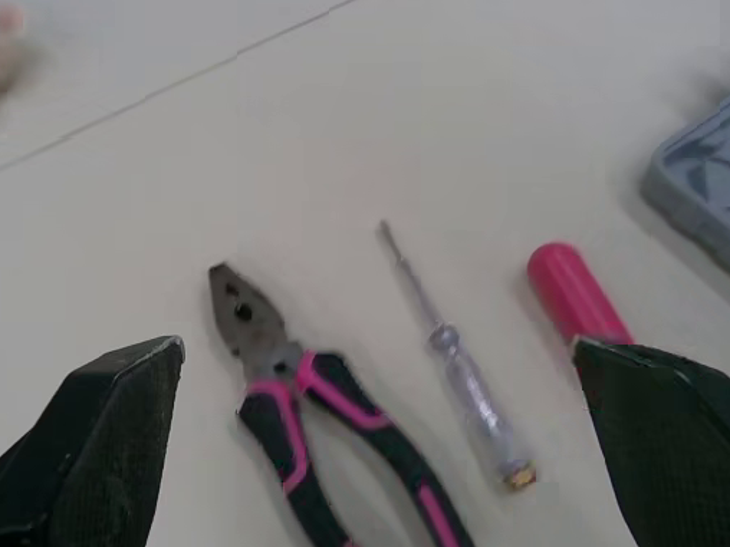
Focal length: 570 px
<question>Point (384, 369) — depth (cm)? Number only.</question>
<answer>23.9</answer>
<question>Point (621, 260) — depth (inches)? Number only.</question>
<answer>10.7</answer>
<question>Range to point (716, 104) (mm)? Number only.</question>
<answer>327</answer>
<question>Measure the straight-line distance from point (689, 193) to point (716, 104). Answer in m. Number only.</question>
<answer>0.086</answer>
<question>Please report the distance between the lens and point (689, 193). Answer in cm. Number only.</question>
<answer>27.7</answer>
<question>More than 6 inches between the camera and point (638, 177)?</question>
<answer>Yes</answer>
